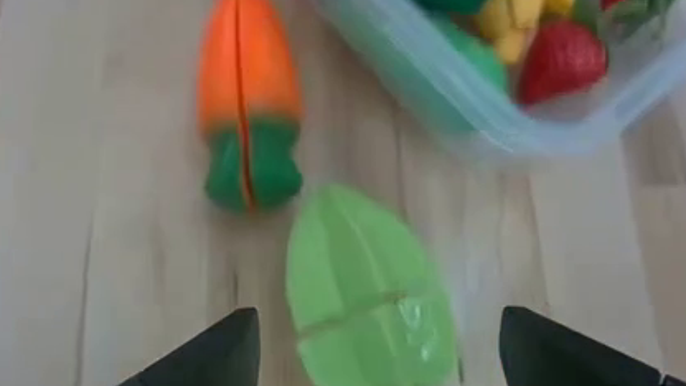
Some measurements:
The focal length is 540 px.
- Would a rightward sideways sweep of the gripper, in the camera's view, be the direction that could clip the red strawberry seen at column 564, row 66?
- yes
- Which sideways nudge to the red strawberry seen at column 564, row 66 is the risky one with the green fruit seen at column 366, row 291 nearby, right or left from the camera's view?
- left
